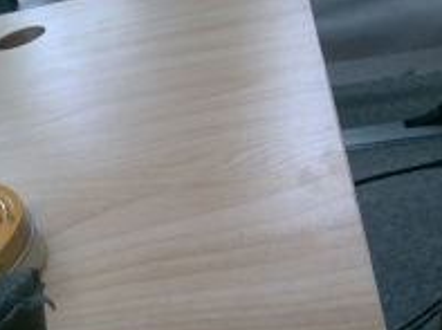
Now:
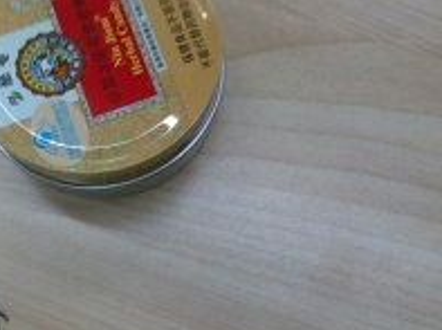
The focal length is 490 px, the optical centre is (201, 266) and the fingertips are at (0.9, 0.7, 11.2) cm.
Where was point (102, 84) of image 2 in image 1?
out of view
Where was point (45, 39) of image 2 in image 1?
out of view
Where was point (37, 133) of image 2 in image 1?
out of view
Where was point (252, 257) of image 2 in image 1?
out of view
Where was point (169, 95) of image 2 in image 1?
out of view
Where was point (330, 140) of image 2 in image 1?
[130, 251]
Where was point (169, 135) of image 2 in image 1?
out of view
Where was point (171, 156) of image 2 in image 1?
out of view
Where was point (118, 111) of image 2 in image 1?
out of view
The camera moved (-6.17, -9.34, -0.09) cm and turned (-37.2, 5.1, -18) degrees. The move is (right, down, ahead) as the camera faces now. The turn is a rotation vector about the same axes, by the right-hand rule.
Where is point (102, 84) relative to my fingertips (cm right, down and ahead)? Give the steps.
Same point in image 1: out of view, so can't triangulate
Depth: about 12.6 cm
Right of the camera = (x - centre x) * depth / focal length = (102 - 201) * 12.6 / 490 = -2.5 cm
Down from the camera = (y - centre y) * depth / focal length = (84 - 266) * 12.6 / 490 = -4.7 cm
Offset = (right, down, depth) - fingertips = (-2.5, -4.7, 12.6) - (0.9, 0.7, 11.2) = (-3.4, -5.4, 1.4) cm
Between the fingers? no
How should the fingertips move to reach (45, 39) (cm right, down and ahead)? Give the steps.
Same point in image 1: out of view, so can't triangulate
Depth: about 12.8 cm
Right of the camera = (x - centre x) * depth / focal length = (45 - 201) * 12.8 / 490 = -4.1 cm
Down from the camera = (y - centre y) * depth / focal length = (39 - 266) * 12.8 / 490 = -5.9 cm
Offset = (right, down, depth) - fingertips = (-4.1, -5.9, 12.8) - (0.9, 0.7, 11.2) = (-5.0, -6.6, 1.6) cm
Between the fingers? no
